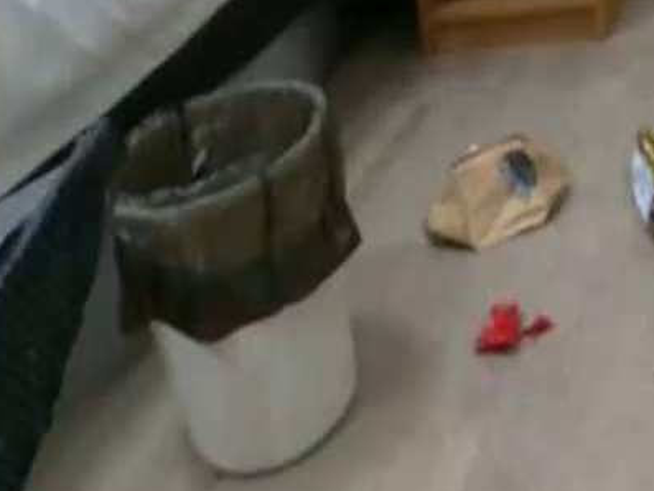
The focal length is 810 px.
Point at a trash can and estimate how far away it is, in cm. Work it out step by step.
Location: (234, 226)
Endpoints: (122, 294), (338, 269)
Size in the image = √((338 − 122)² + (294 − 269)²) = 217 px
Physical size ≈ 21.6 cm
Distance from the camera = focal length × physical size ÷ size in the image = 810 × 21.6 ÷ 217 = 80.6 cm
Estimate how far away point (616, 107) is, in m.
1.352
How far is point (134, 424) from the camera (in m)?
0.987
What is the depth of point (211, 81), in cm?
126.2
